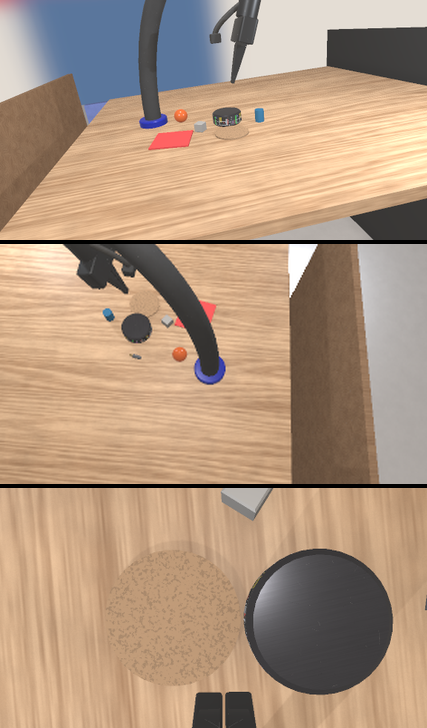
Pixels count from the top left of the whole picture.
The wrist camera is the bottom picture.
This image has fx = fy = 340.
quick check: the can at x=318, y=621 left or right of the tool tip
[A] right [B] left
A
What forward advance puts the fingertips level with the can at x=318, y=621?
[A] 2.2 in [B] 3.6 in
B
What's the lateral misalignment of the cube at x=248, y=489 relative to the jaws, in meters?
0.016 m right
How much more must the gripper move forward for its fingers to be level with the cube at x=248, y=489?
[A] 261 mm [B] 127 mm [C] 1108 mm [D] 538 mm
B
